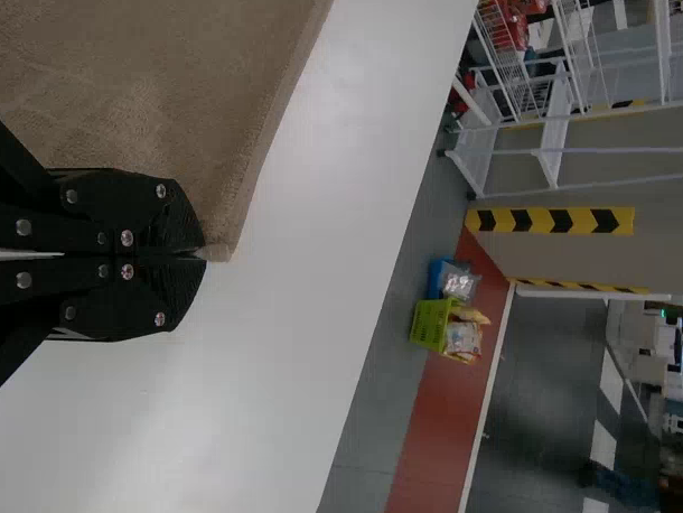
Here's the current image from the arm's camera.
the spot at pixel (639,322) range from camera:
6.0 m
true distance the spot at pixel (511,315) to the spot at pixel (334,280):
2.9 m
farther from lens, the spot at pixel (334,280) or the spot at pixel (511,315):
the spot at pixel (511,315)
